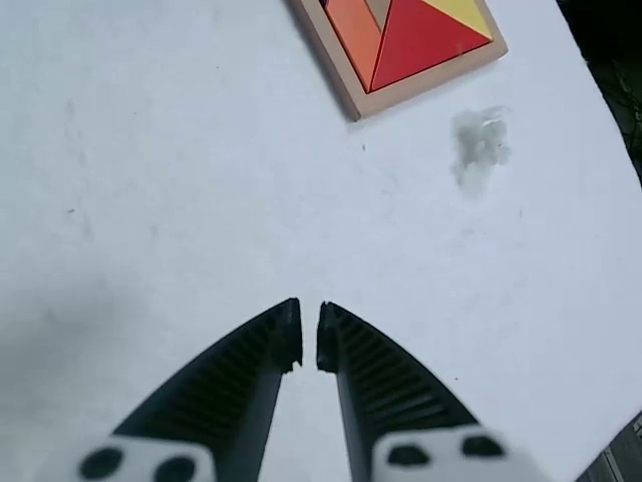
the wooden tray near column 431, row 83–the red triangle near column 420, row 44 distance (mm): 23
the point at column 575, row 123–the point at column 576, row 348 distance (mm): 160
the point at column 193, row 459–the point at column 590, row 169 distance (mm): 340
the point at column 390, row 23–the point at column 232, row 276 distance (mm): 170
